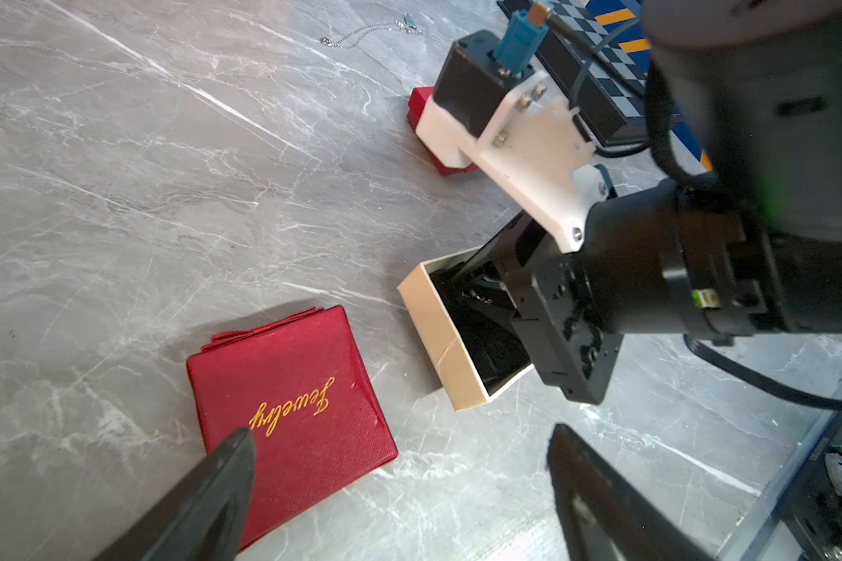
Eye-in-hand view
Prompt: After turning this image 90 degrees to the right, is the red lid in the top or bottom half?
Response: top

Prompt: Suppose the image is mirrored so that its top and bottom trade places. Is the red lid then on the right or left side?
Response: left

